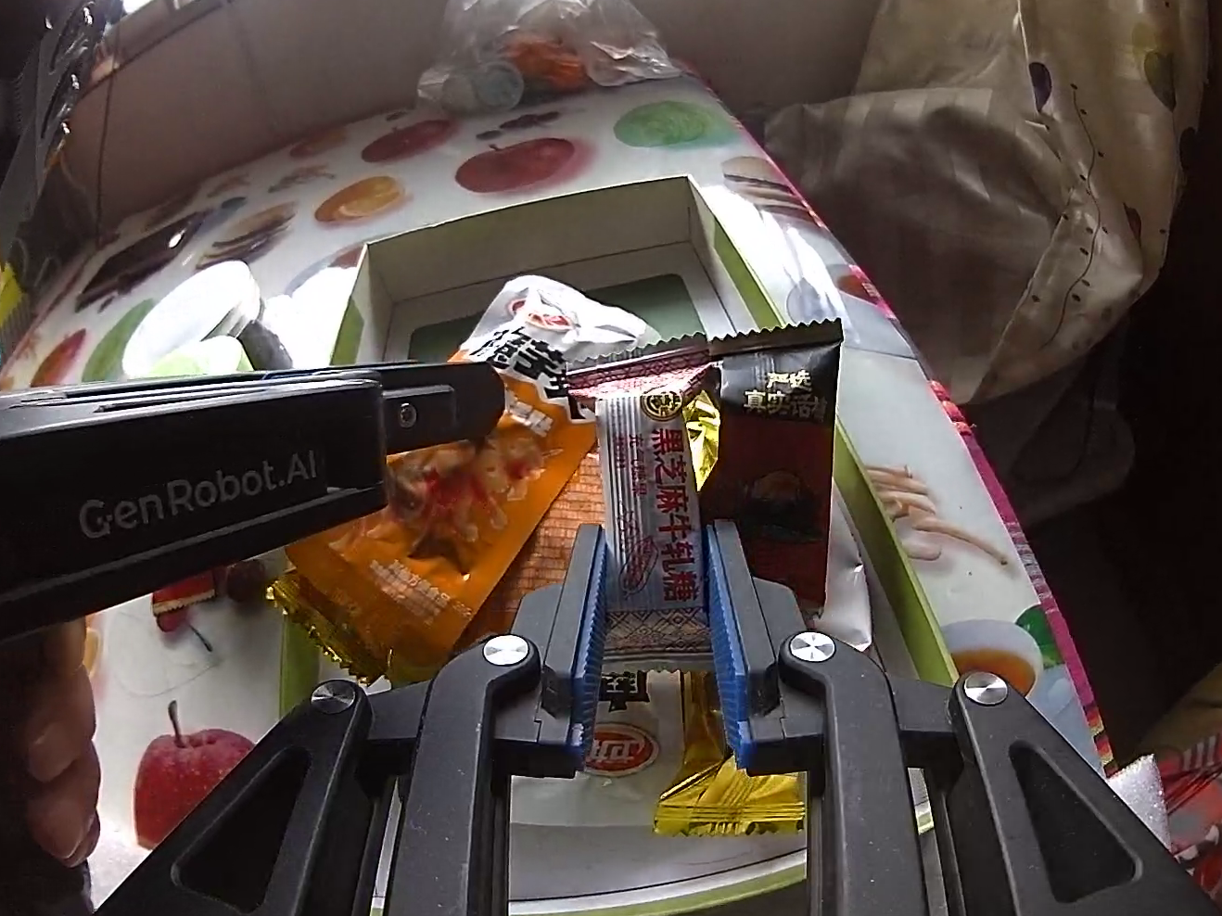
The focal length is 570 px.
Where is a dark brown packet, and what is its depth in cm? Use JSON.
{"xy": [775, 465], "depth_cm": 12.0}
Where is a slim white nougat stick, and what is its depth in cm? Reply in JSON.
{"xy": [655, 493], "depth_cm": 11.6}
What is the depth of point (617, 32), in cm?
37.7
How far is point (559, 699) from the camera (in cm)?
7.2
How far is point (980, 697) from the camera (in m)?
0.062
